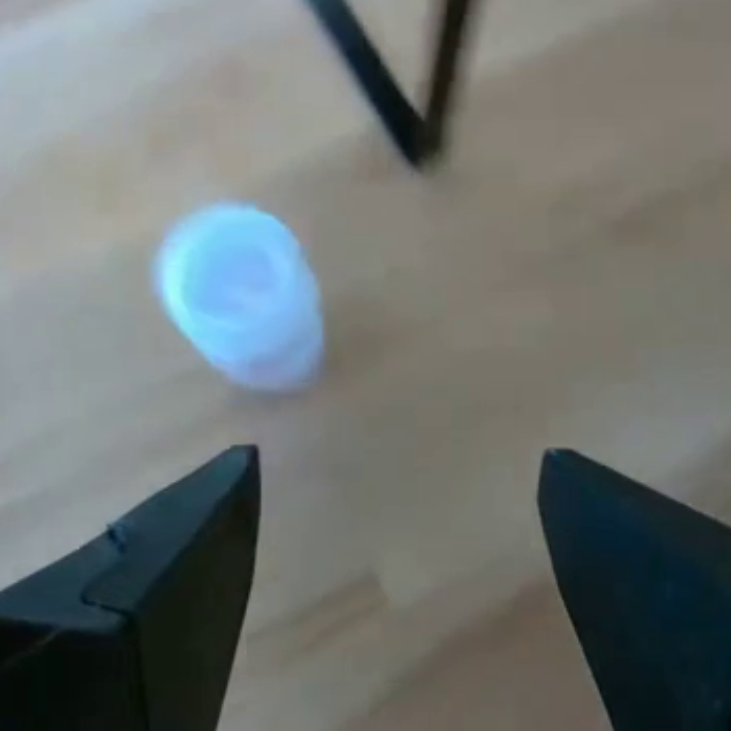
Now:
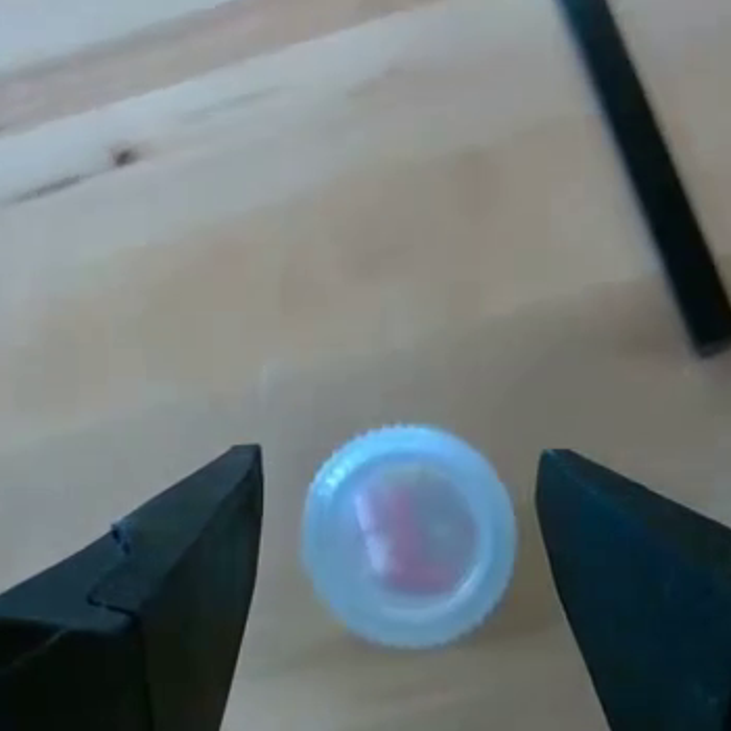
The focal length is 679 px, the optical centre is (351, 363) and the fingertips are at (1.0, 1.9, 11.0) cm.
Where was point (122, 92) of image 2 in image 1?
out of view
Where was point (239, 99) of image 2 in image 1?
[38, 47]
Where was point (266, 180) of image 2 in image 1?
[71, 105]
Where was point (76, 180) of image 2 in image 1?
out of view
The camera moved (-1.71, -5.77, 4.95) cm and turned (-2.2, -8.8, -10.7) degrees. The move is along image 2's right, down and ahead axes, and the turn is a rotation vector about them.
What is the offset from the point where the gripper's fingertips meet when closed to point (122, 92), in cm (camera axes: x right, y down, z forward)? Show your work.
Match in image 1: out of view, so can't triangulate
Depth by eye ≈ 18.6 cm
Right of the camera = (x - centre x) · depth / focal length = (122 - 351) · 18.6 / 679 = -6.3 cm
Down from the camera = (y - centre y) · depth / focal length = (92 - 363) · 18.6 / 679 = -7.4 cm
From the fingertips = (right, down, depth) - fingertips = (-6.3, -7.4, 18.6) - (1.0, 1.9, 11.0) = (-7.3, -9.3, 7.6) cm
Between the fingers? no
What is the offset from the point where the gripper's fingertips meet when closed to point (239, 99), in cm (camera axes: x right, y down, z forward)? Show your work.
Match in image 1: (38, 47)
Lens distortion: small
Without the rotation = (38, 47) rotated by (2.2, 8.8, 10.7) degrees = (215, -10)
Disparity in y = -10 - 99 = -109 px
Pixels from centre = -10 - 363 = -373 px
Depth = (focal length · move down - pixels from centre · move ahead) / disparity = (679 · (-5.77) - (-373) · 4.95) / (-109) = (-3917.83 - (-1846.35)) / (-109) = -2071.48 / (-109) = 19.0 cm
Right of the camera = (x - centre x) · depth / focal length = (239 - 351) · 19.0 / 679 = -3.1 cm
Down from the camera = (y - centre y) · depth / focal length = (99 - 363) · 19.0 / 679 = -7.4 cm
From the fingertips = (right, down, depth) - fingertips = (-3.1, -7.4, 19.0) - (1.0, 1.9, 11.0) = (-4.1, -9.3, 8.0) cm
Between the fingers? no
